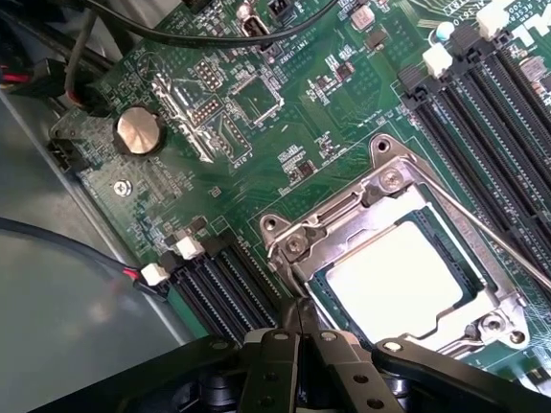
quick q: the spot at pixel [481, 360] farther from cam than the spot at pixel [415, 82]?
a) No
b) Yes
b
Where along the depth axis is the spot at pixel [276, 163], counting from the camera?
a) 7.6 cm
b) 15.8 cm
c) 3.6 cm
b
What's the camera depth reading for the spot at pixel [268, 129]?
a) 15.7 cm
b) 9.0 cm
a
What's the distance from my viewpoint to the spot at pixel [385, 42]?
a) 25.7 cm
b) 14.4 cm
b
Distance, the spot at pixel [268, 129] to the spot at pixel [415, 82]?
a) 5.9 cm
b) 8.3 cm
c) 11.8 cm
d) 4.1 cm
a
